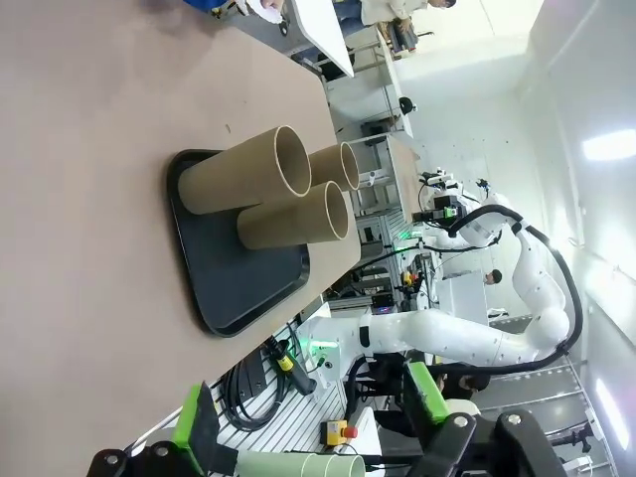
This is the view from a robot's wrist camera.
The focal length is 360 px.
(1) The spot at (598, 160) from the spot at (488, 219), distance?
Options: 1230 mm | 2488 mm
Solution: 2488 mm
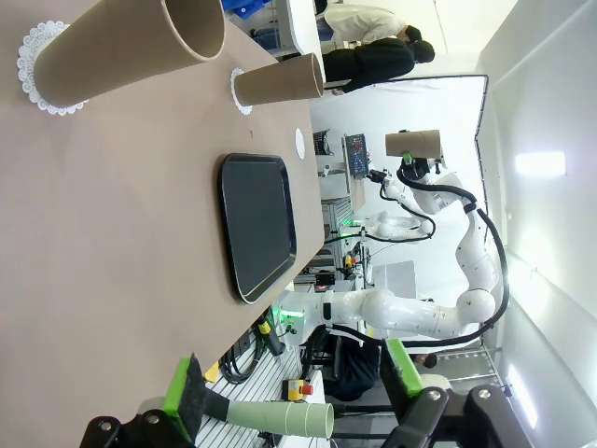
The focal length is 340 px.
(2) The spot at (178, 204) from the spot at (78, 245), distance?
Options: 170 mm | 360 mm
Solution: 170 mm
